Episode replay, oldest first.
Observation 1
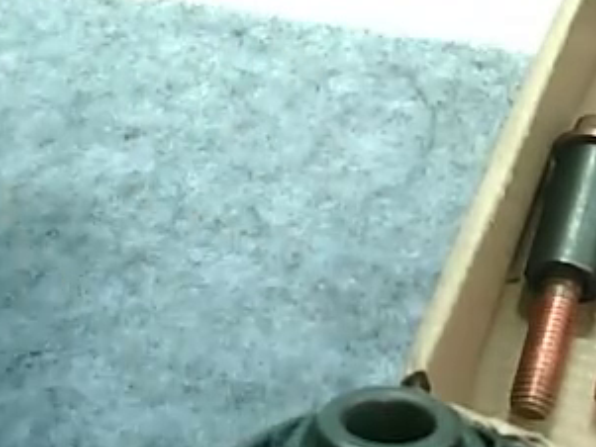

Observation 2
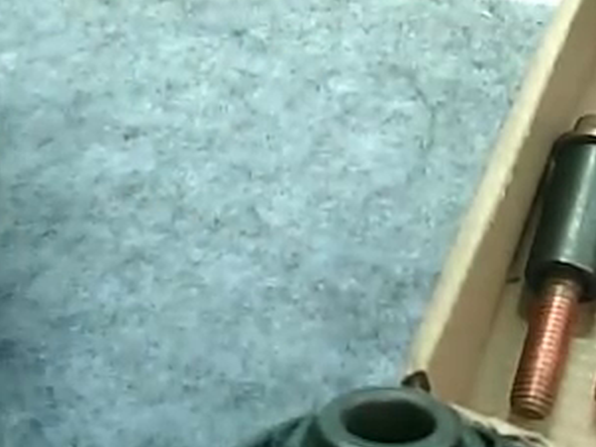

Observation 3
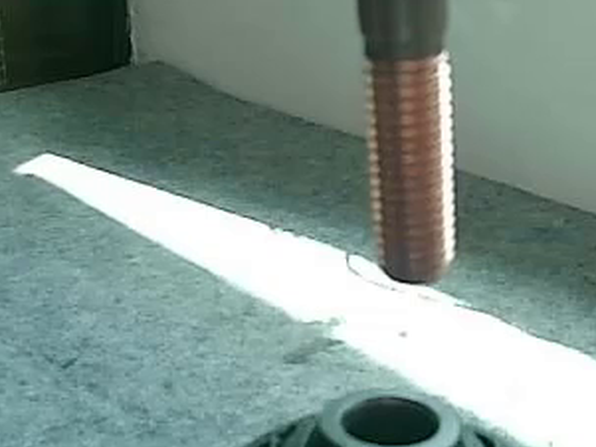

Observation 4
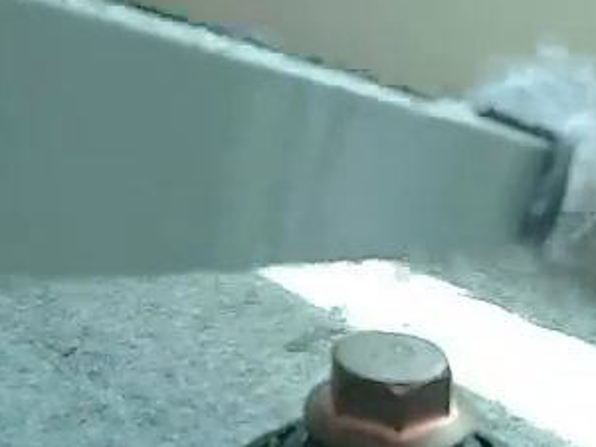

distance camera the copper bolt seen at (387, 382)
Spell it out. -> Eleven centimetres.
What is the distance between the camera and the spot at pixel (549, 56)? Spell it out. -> Fifty-one centimetres.
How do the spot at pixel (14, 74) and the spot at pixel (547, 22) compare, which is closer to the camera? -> The spot at pixel (14, 74).
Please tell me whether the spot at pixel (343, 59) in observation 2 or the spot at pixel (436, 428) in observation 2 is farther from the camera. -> The spot at pixel (343, 59) in observation 2.
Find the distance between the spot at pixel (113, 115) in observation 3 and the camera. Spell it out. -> Sixty-seven centimetres.
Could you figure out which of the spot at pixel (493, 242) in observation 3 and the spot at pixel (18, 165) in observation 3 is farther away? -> The spot at pixel (18, 165) in observation 3.
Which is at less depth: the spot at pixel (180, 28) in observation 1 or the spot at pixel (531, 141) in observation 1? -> The spot at pixel (531, 141) in observation 1.
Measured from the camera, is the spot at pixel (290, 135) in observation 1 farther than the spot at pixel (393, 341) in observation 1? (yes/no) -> Yes.
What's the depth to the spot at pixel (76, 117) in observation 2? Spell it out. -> Twenty-five centimetres.
